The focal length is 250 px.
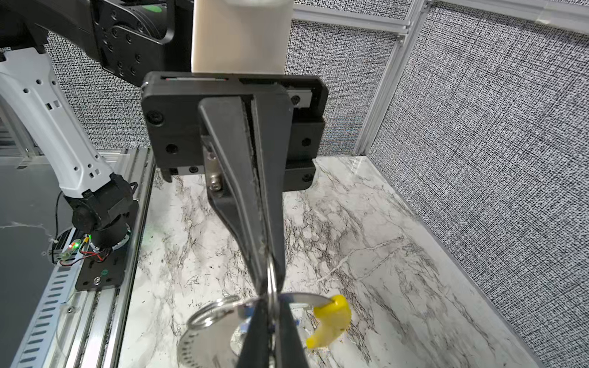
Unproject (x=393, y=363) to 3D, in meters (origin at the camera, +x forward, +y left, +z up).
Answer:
(0.439, -0.165, -0.282)

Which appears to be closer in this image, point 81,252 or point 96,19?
point 96,19

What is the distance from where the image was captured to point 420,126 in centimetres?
74.7

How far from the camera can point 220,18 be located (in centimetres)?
10.6

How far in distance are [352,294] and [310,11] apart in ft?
2.08

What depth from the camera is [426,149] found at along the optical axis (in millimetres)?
733

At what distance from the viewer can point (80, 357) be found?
348mm

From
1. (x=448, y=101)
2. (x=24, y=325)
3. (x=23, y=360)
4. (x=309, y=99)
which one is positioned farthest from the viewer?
(x=448, y=101)

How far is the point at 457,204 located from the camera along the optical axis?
2.174 feet

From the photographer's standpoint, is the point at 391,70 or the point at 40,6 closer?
the point at 40,6

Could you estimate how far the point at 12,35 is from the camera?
0.25m

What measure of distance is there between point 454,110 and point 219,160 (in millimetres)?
720

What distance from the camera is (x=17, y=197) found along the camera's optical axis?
0.50 m

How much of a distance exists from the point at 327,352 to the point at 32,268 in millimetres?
538

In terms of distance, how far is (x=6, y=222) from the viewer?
45.3 centimetres

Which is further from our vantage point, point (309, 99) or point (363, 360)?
point (363, 360)

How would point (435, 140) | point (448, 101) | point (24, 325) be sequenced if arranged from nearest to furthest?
point (24, 325) → point (448, 101) → point (435, 140)

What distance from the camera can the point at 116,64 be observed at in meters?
0.20

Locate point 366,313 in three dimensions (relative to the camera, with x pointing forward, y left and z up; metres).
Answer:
(0.491, -0.136, -0.231)

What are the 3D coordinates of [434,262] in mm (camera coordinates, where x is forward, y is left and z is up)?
(620, -328, -172)

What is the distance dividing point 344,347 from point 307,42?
677 mm

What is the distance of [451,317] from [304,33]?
70.6 cm

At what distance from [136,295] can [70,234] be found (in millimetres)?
206
